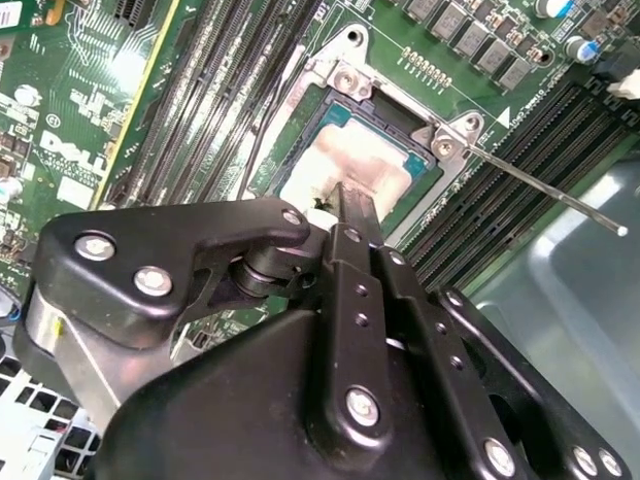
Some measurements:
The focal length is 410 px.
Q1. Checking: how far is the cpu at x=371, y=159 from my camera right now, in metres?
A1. ~0.159m.

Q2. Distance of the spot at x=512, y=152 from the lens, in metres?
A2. ~0.160m.

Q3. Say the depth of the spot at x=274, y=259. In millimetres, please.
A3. ~107mm.

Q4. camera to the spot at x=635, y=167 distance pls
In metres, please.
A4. ~0.165m.

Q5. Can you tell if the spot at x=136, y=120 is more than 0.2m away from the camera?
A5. Nope.

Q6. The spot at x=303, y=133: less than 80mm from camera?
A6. Nope.

